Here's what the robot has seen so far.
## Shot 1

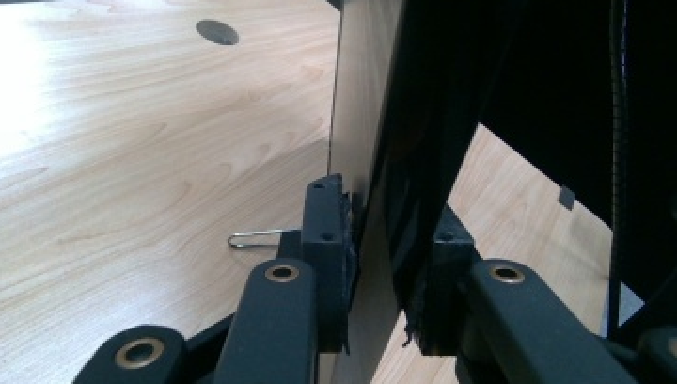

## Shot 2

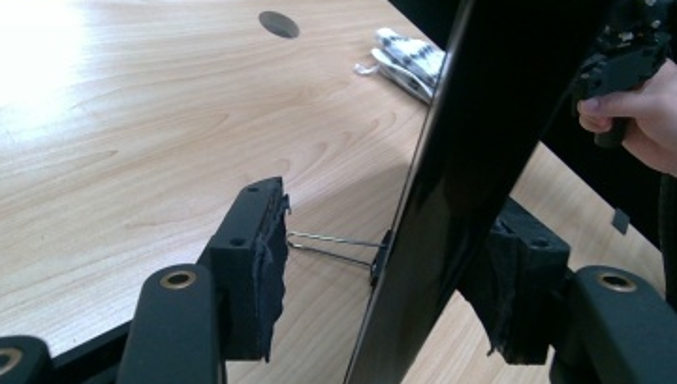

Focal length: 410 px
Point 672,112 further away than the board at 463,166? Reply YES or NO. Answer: YES
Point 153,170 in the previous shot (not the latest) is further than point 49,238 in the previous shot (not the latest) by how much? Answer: I'd say 6.5 cm.
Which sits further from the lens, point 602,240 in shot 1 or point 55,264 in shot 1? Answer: Point 602,240 in shot 1 sits farther back.
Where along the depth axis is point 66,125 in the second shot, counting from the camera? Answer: Around 27.7 cm.
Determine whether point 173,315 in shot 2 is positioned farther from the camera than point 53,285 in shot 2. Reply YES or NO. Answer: NO
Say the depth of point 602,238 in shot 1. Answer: Roughly 52.1 cm.
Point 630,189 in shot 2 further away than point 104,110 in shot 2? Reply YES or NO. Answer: YES
